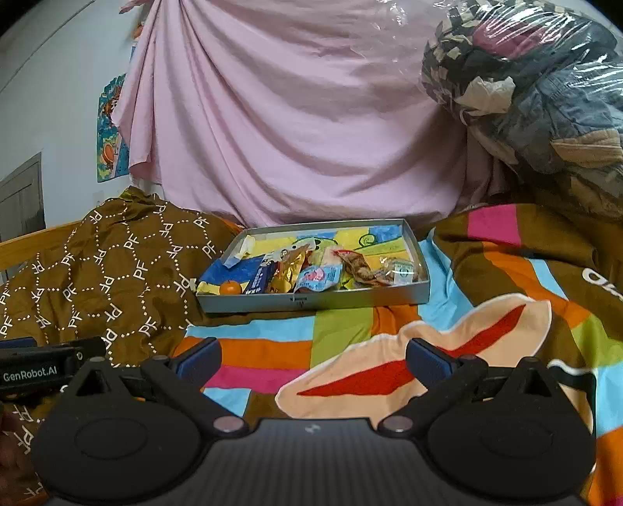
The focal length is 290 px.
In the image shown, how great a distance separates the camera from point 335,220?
1.993ft

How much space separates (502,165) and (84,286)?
879 millimetres

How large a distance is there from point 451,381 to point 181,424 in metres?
0.072

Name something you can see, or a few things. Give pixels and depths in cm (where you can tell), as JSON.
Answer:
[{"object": "plastic bag", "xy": [545, 78]}, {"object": "tray", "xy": [312, 302], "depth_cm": 39.5}]

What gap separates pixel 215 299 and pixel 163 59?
0.703 meters

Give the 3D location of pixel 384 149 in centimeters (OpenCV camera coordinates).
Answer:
(15.4, -26.5, 57.9)

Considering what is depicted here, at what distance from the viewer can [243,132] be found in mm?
619

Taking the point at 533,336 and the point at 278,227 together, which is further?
the point at 278,227

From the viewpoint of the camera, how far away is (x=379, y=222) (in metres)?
0.582

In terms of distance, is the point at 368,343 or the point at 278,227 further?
the point at 278,227

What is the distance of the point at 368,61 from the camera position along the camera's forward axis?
0.549 meters

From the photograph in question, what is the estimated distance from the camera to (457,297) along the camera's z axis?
36.8 centimetres

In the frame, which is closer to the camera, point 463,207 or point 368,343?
point 368,343

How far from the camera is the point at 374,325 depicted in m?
0.363

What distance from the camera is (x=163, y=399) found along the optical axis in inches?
2.72

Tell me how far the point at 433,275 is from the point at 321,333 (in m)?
0.204

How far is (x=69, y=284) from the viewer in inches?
14.32

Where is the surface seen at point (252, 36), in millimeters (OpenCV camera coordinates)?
(-157, -604, 547)
